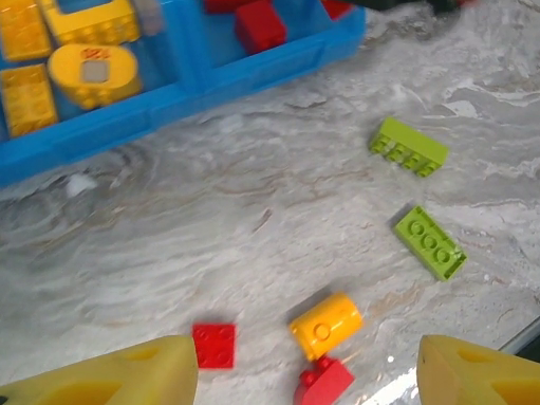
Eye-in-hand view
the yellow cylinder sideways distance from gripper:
1.5 cm right
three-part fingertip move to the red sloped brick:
1.2 cm right, 17.0 cm down and 13.5 cm forward
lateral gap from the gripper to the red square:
6.5 cm left
